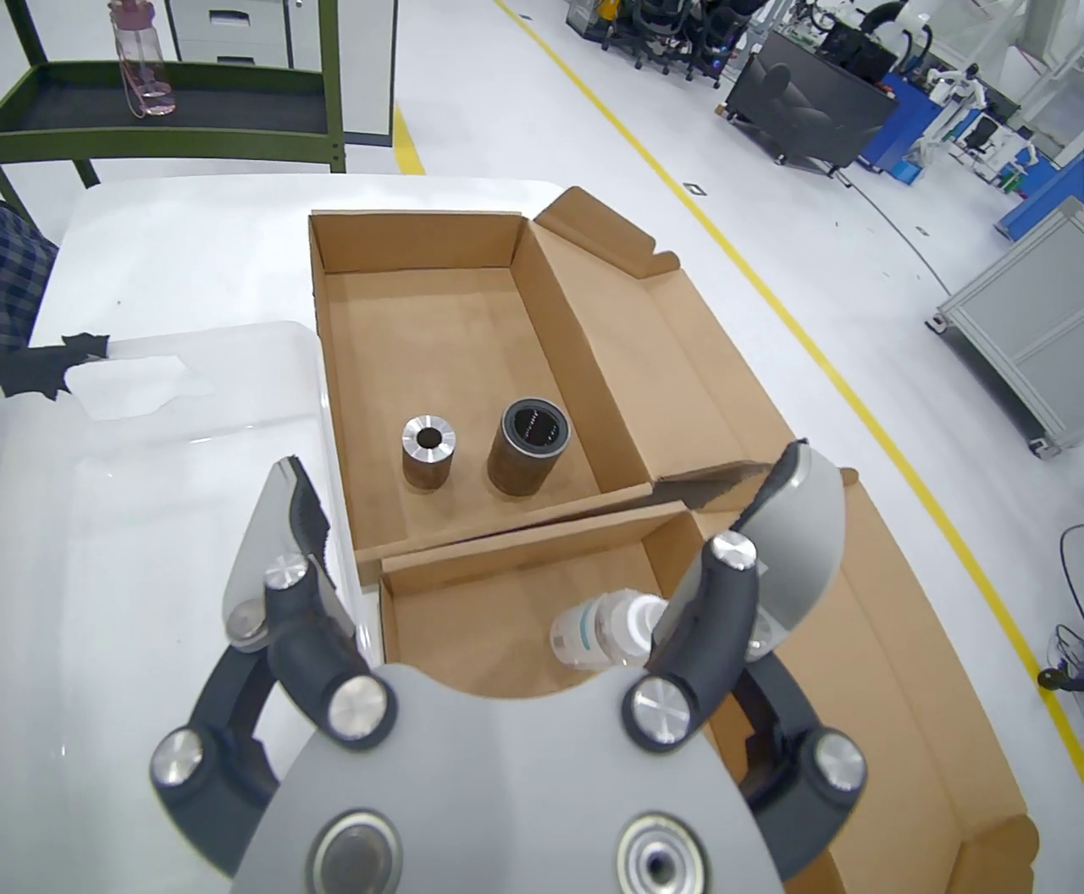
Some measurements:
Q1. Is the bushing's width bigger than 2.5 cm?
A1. yes

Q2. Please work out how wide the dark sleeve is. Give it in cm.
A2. 4.9 cm

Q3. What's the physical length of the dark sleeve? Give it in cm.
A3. 8.3 cm

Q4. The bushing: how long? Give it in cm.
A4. 5.9 cm

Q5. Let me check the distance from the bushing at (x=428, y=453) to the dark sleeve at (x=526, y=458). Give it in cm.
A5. 6.9 cm

